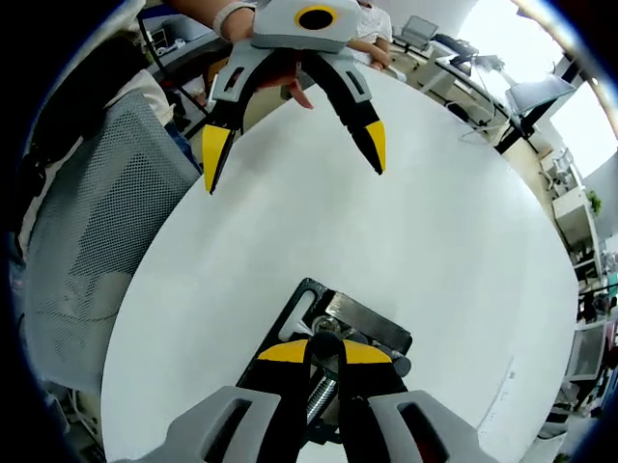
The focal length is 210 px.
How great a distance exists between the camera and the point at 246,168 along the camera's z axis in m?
0.230

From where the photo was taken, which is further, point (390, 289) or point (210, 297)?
point (390, 289)

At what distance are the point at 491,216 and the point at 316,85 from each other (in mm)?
400

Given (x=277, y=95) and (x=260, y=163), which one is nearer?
(x=260, y=163)

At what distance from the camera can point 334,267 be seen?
0.677 ft

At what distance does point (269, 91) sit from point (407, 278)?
1784 mm

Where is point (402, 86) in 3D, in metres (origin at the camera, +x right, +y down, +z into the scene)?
(0.203, -0.382, 0.353)

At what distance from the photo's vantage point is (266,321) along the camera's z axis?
0.183 m

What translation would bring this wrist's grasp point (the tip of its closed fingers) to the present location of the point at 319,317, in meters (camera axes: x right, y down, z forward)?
(-0.003, -0.006, 0.023)

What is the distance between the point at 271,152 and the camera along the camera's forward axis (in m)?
0.241

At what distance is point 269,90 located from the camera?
1319mm

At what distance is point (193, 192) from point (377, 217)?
0.225 metres

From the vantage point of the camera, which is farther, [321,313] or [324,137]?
[324,137]

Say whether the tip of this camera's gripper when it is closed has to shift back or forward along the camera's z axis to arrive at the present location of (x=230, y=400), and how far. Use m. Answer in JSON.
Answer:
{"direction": "back", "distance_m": 0.080}

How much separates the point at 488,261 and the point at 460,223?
0.080 m

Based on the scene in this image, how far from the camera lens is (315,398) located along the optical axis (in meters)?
0.137

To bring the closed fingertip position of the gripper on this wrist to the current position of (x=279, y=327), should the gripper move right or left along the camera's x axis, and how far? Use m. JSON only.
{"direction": "left", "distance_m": 0.040}

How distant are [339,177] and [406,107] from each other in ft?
0.846

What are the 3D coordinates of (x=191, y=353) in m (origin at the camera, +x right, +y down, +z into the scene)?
(-0.132, 0.114, 0.162)

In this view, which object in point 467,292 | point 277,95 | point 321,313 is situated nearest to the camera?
point 321,313

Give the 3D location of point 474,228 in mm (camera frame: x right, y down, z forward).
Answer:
(239, -25, 246)

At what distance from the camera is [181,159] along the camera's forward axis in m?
0.202

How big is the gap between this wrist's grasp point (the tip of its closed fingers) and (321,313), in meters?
0.029

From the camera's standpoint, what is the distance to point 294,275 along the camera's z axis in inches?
7.85

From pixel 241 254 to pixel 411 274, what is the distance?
0.186 metres

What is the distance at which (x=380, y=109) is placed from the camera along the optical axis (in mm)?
300

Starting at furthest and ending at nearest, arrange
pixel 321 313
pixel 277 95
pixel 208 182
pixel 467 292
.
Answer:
pixel 277 95 → pixel 467 292 → pixel 321 313 → pixel 208 182
